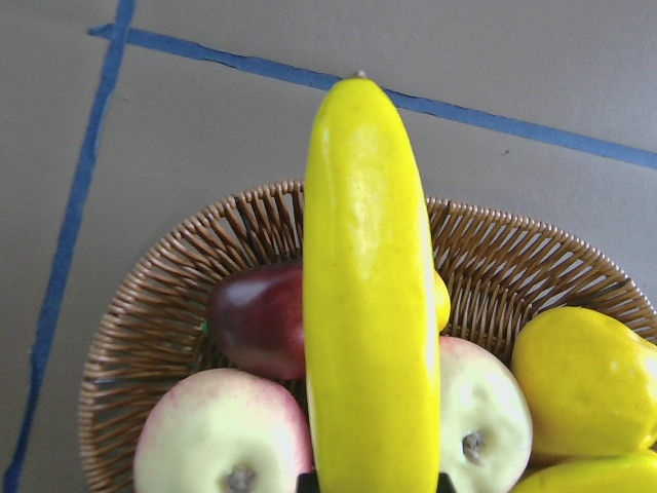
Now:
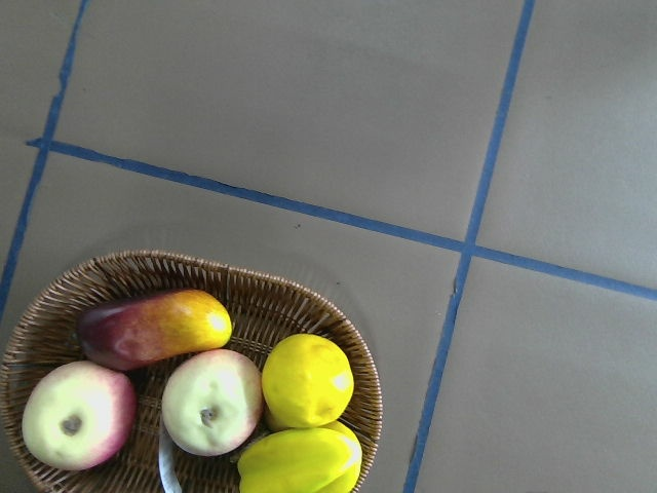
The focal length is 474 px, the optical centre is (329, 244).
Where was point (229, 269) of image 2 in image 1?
[451, 207]
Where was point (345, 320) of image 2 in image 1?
[630, 282]
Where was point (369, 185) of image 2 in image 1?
[601, 89]
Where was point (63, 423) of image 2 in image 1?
[223, 479]
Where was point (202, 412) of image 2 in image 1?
[466, 440]
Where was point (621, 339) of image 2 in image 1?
out of view
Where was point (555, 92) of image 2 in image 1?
out of view
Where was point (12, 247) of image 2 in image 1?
[72, 195]
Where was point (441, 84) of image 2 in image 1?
out of view
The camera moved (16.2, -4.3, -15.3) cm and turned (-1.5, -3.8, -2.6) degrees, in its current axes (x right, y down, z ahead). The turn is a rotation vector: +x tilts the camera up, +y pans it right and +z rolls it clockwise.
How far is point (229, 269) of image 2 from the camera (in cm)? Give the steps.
Same point in image 1: (451, 207)
Lens distortion: small
With the camera's turn undone = (451, 207) rotated by (1.5, 3.8, 2.6) degrees = (487, 200)
Disparity in x = 487 − 229 = 258 px
Pixels from centre = 487 − 329 = 158 px
Depth = (focal length × move right − pixels from centre × move ahead) ÷ disparity = (474 × 16.2 − 158 × (-15.3)) ÷ 258 = (7678.8 − (-2417.4)) ÷ 258 = 10096.2 ÷ 258 = 39.1 cm
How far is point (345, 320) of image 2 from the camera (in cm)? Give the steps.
Same point in image 1: (630, 282)
Lens distortion: small
With the camera's turn undone = (630, 282) rotated by (1.5, 3.8, 2.6) degrees = (673, 286)
Disparity in x = 673 − 345 = 328 px
Pixels from centre = 673 − 329 = 344 px
Depth = (focal length × move right − pixels from centre × move ahead) ÷ disparity = (474 × 16.2 − 344 × (-15.3)) ÷ 328 = (7678.8 − (-5263.2)) ÷ 328 = 12942 ÷ 328 = 39.5 cm
